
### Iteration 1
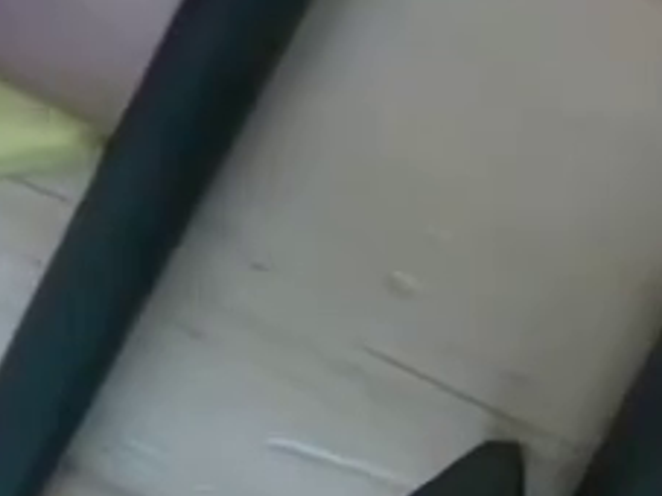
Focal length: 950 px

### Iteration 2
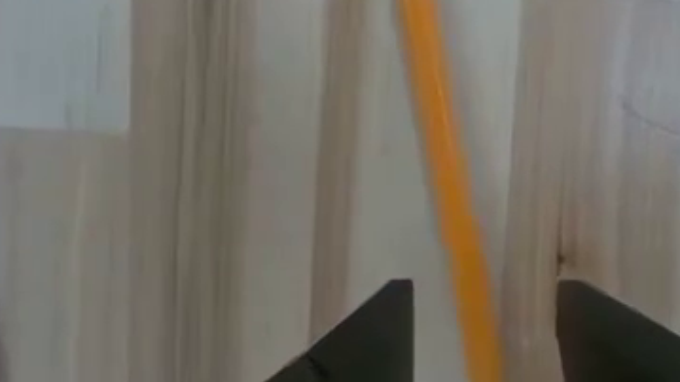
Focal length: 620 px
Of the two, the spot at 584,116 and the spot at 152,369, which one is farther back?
The spot at 152,369
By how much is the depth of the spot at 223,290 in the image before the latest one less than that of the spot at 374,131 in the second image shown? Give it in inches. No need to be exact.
2 inches
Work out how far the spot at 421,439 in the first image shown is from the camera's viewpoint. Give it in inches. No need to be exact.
4 inches
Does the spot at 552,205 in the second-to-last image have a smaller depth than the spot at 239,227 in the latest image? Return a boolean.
True
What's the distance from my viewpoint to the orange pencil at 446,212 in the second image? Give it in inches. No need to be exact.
5 inches
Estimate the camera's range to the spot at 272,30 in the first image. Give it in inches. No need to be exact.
3 inches
